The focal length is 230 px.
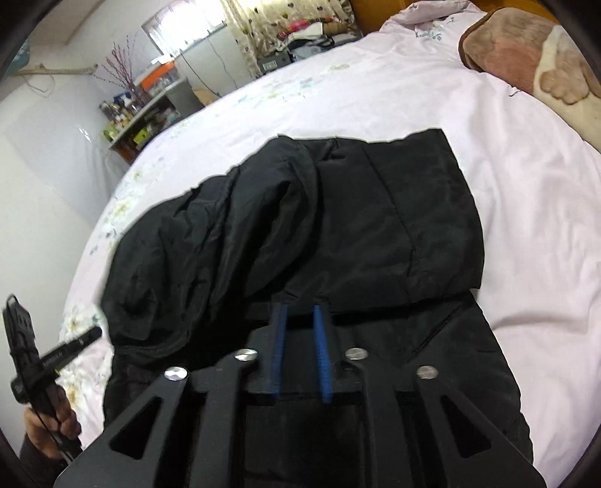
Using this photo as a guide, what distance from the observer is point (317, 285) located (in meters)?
0.15

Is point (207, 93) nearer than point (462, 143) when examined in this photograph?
No

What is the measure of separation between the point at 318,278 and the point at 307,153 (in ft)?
0.41

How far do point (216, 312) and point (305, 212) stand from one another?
0.326ft

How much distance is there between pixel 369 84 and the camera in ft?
1.27

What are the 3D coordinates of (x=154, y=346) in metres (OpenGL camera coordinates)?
(-0.116, -0.077, -0.150)

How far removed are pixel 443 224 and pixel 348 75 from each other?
1.747 feet

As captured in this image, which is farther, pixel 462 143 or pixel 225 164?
pixel 225 164

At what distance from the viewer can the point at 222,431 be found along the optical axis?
4.3 centimetres

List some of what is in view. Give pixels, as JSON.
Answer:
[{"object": "brown blanket", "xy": [526, 56]}, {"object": "bed", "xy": [544, 207]}]

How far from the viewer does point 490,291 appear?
0.14m

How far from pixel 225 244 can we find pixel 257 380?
12.0 cm

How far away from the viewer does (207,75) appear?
1337 millimetres

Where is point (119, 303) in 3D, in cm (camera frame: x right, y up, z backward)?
(-15.7, -4.6, -15.5)

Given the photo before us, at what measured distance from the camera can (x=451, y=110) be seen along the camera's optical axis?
253 millimetres

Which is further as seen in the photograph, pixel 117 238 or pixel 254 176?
pixel 117 238

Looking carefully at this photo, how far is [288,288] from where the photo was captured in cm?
16.2

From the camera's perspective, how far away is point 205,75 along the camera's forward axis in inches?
52.56
